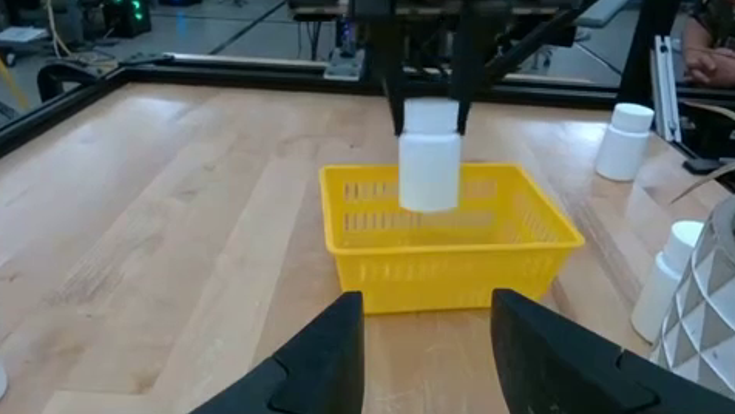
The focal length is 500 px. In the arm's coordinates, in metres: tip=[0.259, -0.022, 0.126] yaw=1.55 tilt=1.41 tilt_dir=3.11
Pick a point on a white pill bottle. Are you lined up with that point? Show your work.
White pill bottle: at (430, 167)
Going straight down, the gripper lands: below the image
Offset right in the image ≈ 0.027 m
Offset up in the image ≈ 0.213 m
Image right, in the arm's axes = (cos(yaw), sin(yaw)) = (cos(1.55), sin(1.55)) = (0.021, 1.000)
Image up, in the arm's axes = (-sin(yaw), cos(yaw)) = (-1.000, 0.021)
Move = offset right × image right + offset up × image up = 0.027 × (0.021, 1.000) + 0.213 × (-1.000, 0.021) = (-0.212, 0.031) m
New position = tip + move = (0.259, -0.022) + (-0.212, 0.031) = (0.047, 0.009) m
Distance to move = √((-0.212)² + 0.031²) = 0.214 m
Lined up (within 0.02 m)? 0.214 ≥ 0.02, so no
